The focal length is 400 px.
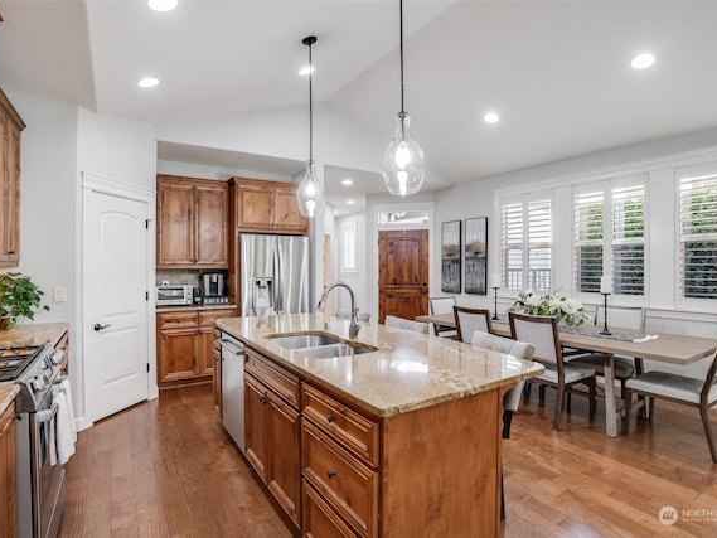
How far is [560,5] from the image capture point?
307cm

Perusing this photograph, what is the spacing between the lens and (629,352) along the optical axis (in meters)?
3.01

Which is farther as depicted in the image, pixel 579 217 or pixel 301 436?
pixel 579 217

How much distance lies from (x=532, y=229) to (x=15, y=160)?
17.8ft

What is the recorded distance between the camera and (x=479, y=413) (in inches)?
64.5

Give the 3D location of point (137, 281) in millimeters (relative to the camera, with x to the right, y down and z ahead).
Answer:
(-2124, 122, 3840)

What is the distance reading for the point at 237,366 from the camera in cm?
274

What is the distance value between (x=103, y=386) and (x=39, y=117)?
7.45 ft

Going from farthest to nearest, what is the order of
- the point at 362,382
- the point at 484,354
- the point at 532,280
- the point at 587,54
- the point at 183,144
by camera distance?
the point at 532,280 → the point at 183,144 → the point at 587,54 → the point at 484,354 → the point at 362,382

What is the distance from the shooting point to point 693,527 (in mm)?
2146

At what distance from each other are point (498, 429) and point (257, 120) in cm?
419

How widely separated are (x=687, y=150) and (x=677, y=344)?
6.65ft

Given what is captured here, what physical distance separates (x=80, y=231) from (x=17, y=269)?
1.68ft

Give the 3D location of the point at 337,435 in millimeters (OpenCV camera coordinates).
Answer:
(-86, 659, 1600)

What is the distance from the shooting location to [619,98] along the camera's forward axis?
3778 millimetres

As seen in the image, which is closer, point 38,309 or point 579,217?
point 38,309

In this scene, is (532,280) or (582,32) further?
(532,280)

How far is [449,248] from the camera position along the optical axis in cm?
647

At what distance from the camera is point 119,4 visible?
208 cm

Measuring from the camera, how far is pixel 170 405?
12.9ft

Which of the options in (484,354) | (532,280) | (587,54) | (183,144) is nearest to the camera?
(484,354)

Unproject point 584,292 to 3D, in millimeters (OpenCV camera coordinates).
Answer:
(2673, 285, 4867)

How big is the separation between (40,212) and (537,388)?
5052mm
